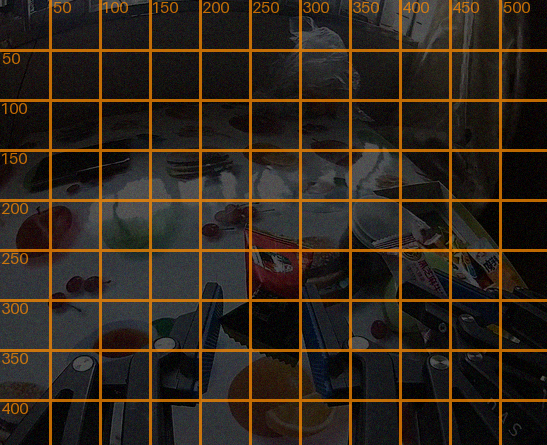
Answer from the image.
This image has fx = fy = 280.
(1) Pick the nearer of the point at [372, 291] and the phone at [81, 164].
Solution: the point at [372, 291]
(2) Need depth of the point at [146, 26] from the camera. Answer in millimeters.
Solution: approximately 399 mm
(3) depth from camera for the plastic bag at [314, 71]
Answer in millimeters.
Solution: approximately 455 mm
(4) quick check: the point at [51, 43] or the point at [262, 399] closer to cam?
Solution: the point at [262, 399]
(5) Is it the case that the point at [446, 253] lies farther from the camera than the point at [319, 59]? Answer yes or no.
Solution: no
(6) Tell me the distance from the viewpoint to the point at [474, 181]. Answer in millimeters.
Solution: approximately 612 mm
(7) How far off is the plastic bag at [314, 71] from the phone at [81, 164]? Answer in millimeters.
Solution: approximately 421 mm
